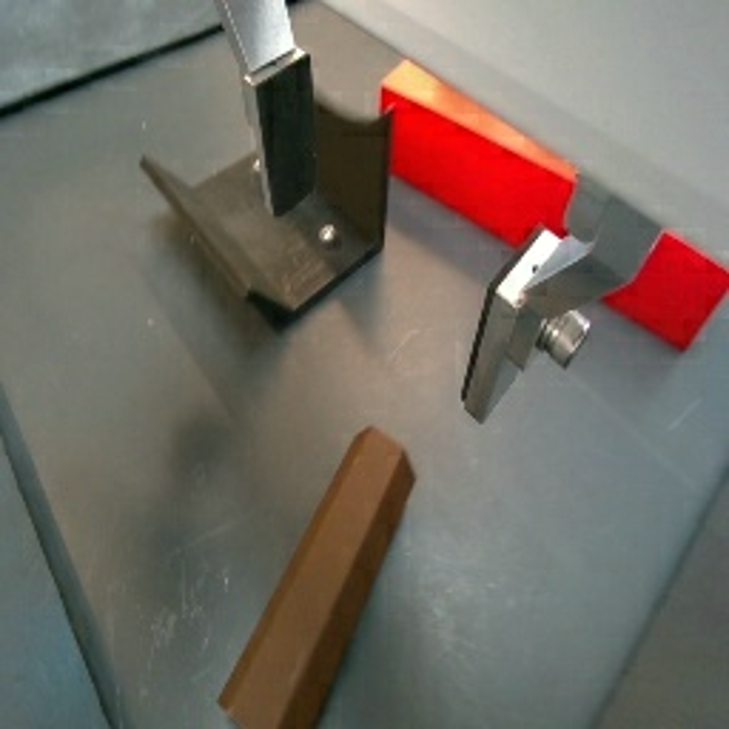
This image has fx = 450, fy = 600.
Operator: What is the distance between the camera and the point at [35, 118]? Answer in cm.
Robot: Depth: 36.4 centimetres.
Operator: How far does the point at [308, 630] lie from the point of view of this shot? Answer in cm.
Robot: Depth: 15.9 centimetres.
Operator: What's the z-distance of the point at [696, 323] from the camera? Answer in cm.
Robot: It's roughly 25.2 centimetres from the lens.
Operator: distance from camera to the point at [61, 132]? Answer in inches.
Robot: Depth: 14.0 inches.
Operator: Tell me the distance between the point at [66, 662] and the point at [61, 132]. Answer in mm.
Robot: roughly 321 millimetres
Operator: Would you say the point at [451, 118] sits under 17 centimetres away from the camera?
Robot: no
